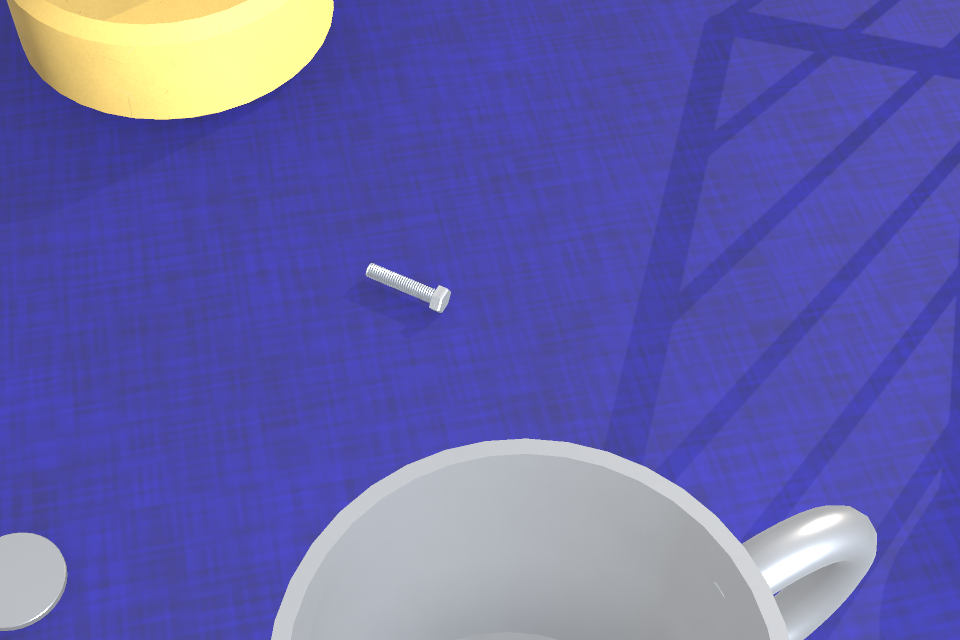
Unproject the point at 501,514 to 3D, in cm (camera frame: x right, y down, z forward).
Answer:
(0.4, 3.5, 23.9)

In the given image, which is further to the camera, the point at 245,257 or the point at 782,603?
the point at 245,257

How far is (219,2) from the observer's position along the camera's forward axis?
0.353 m

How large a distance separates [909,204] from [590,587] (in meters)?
0.166

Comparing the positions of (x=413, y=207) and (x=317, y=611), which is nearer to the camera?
(x=317, y=611)

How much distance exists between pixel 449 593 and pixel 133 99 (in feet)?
0.585

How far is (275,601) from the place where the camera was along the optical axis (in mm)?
289

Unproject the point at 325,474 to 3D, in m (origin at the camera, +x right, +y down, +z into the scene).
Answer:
(-0.036, 0.036, 0.308)

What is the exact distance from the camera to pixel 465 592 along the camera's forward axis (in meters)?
0.263

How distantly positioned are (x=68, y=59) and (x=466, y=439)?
0.154 m

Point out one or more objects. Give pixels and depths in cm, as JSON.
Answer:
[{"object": "bolt", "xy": [411, 287], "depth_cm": 33.6}]

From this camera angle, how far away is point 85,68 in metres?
0.358

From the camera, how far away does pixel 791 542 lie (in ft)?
0.731

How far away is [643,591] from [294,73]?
0.200m

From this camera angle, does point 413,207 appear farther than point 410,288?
Yes

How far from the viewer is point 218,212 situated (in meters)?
0.355

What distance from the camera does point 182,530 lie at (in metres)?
0.299

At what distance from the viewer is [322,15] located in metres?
0.383
